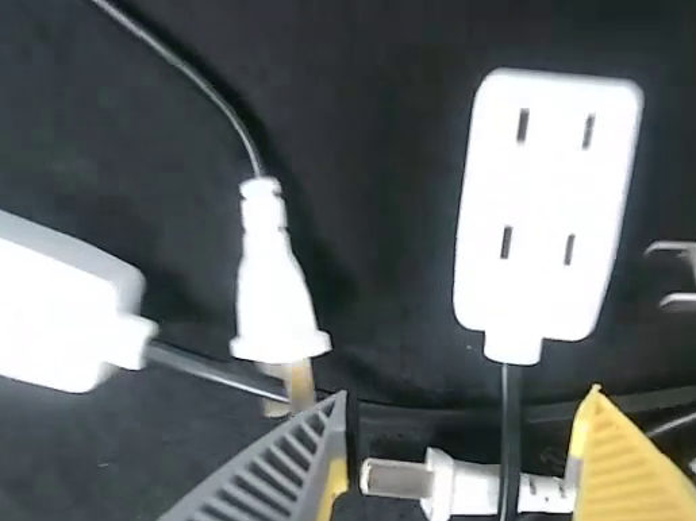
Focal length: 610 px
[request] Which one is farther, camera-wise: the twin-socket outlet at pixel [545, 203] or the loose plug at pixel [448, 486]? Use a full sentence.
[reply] Comparing the loose plug at pixel [448, 486] and the twin-socket outlet at pixel [545, 203], the more distant object is the loose plug.
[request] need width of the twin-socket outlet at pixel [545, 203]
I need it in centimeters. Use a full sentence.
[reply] The twin-socket outlet at pixel [545, 203] has a width of 3.0 cm.
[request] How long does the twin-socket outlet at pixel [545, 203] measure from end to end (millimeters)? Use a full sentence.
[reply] The longest side of the twin-socket outlet at pixel [545, 203] is approximately 56 mm.
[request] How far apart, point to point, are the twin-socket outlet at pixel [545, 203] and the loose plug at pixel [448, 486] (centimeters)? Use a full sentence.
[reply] The straight-line distance between the twin-socket outlet at pixel [545, 203] and the loose plug at pixel [448, 486] is 6.8 cm.
